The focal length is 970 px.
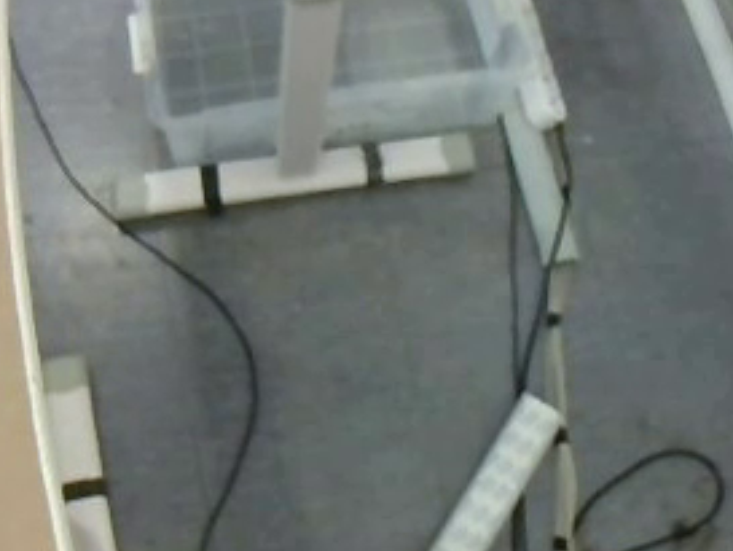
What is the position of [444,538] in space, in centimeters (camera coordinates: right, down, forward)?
(9.3, 32.7, 118.6)

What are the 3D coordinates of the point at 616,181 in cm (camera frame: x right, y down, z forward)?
(36.7, -14.2, 141.4)

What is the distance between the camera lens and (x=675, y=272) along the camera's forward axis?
1.367m

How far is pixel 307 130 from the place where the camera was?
1.238 m

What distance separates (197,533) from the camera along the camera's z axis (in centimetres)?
117.9

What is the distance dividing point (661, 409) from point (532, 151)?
1.354 feet

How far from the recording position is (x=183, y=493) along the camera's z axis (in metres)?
1.195

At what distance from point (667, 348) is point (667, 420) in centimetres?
10.6

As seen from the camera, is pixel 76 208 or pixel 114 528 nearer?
pixel 114 528

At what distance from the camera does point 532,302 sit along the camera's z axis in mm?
1332

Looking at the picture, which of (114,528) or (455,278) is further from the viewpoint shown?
(455,278)

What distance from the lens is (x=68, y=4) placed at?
144.3cm

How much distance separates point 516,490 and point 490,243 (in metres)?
0.352

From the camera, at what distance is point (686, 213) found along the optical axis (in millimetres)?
1405

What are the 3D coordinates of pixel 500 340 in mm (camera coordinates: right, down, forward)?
(180, 87, 1308)

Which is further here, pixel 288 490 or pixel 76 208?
pixel 76 208

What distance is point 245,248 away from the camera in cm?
132.3

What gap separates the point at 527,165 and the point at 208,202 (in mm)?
456

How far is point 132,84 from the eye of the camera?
140.1cm

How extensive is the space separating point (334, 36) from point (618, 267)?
573mm

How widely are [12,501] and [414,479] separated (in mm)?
935
